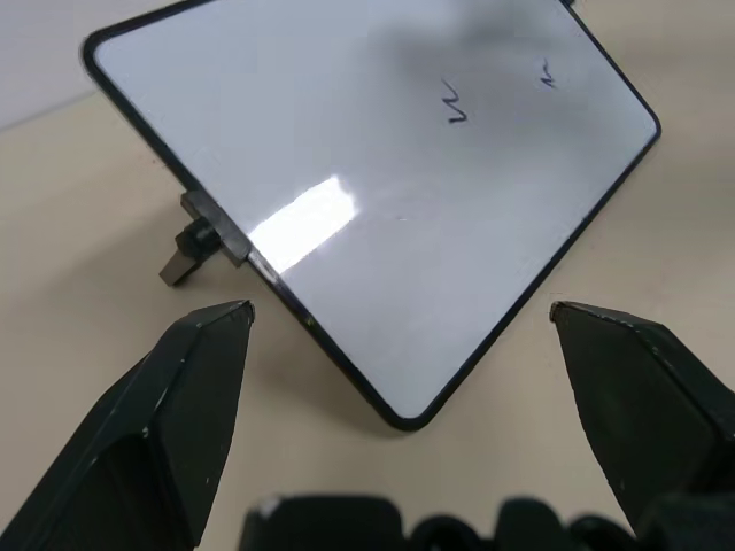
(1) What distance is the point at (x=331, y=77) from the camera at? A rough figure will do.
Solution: It's about 19 cm away.
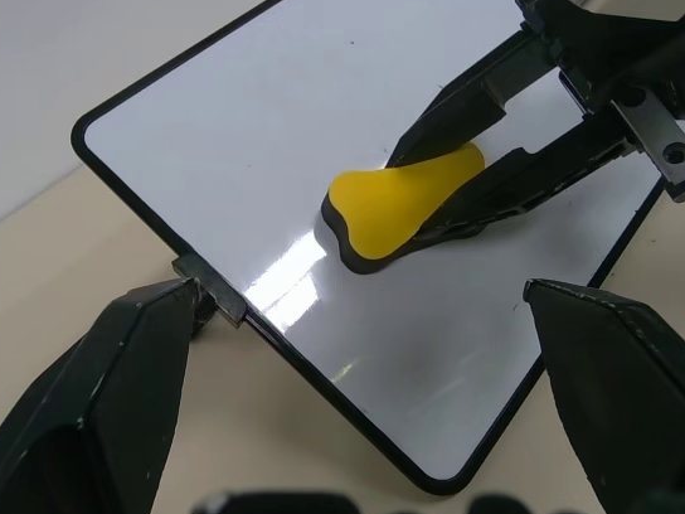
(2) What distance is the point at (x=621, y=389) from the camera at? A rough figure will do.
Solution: It's about 7 cm away.
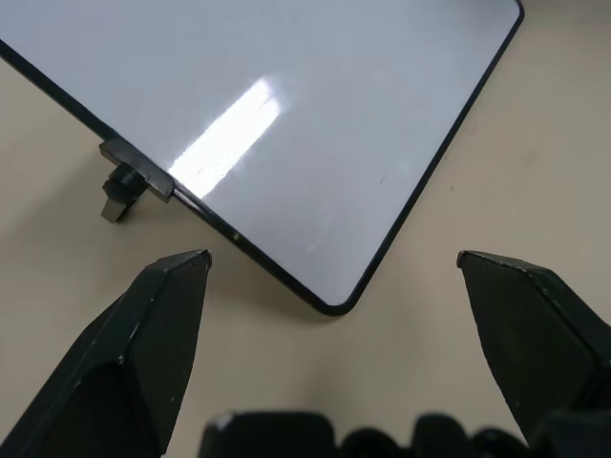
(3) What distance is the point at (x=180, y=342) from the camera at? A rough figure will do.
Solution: It's about 8 cm away.
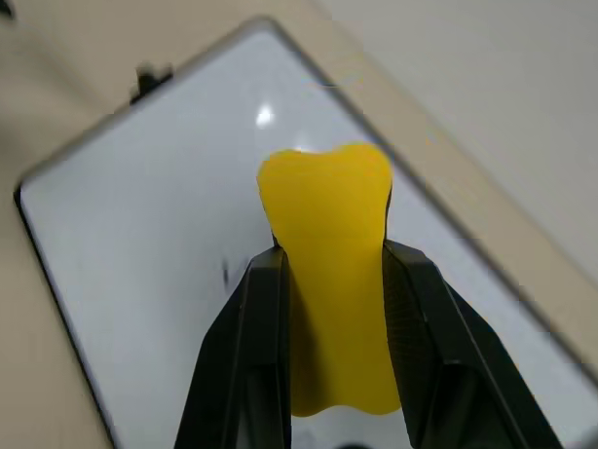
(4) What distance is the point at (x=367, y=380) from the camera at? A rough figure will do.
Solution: It's about 9 cm away.
